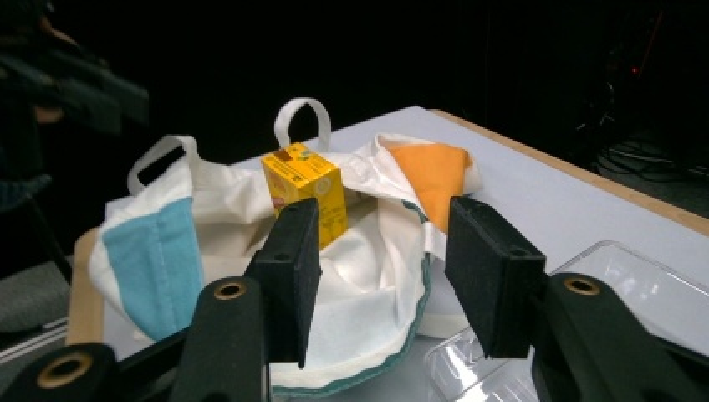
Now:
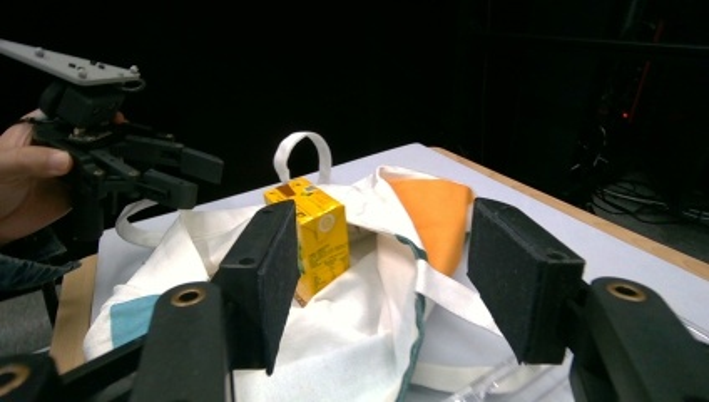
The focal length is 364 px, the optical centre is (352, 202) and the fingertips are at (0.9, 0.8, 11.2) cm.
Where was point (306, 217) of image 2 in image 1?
[302, 180]
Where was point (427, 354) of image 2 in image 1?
[430, 304]
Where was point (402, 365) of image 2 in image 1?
[404, 319]
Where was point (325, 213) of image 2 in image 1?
[321, 176]
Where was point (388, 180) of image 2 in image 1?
[387, 147]
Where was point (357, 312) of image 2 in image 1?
[359, 269]
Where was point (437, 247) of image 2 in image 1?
[435, 208]
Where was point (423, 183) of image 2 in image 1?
[421, 148]
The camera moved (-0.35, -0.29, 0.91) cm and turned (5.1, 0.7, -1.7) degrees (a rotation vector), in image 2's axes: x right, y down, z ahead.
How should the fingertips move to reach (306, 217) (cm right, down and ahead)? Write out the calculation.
Same point in image 1: (302, 180)
Lens distortion: small
With the camera's turn undone = (302, 180) rotated by (-5.1, -0.7, 1.7) degrees = (298, 211)
Parallax in x = 298 − 306 = -8 px, too small to triangulate
Estimated depth ≈ 26.7 cm
Right of the camera = (x − centre x) × depth / focal length = (306 − 352) × 26.7 / 364 = -3.4 cm
Down from the camera = (y − centre y) × depth / focal length = (217 − 202) × 26.7 / 364 = 1.1 cm
Offset = (right, down, depth) − fingertips = (-3.4, 1.1, 26.7) − (0.9, 0.8, 11.2) = (-4.3, 0.3, 15.5) cm
Between the fingers? no
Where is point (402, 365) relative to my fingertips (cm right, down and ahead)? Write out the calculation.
Same point in image 1: (404, 319)
Lens distortion: small, but the parallax is too slight for a reliable depth
Estimated depth ≈ 22.2 cm
Right of the camera = (x − centre x) × depth / focal length = (402 − 352) × 22.2 / 364 = 3.0 cm
Down from the camera = (y − centre y) × depth / focal length = (365 − 202) × 22.2 / 364 = 9.9 cm
Offset = (right, down, depth) − fingertips = (3.0, 9.9, 22.2) − (0.9, 0.8, 11.2) = (2.1, 9.1, 11.0) cm
Between the fingers? no
